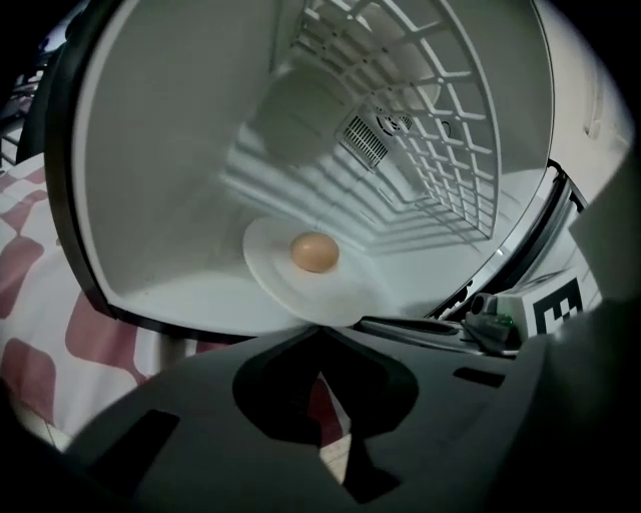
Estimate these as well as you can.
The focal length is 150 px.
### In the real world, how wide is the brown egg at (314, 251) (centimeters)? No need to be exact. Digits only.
5

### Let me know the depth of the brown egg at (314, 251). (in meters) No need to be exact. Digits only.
0.14

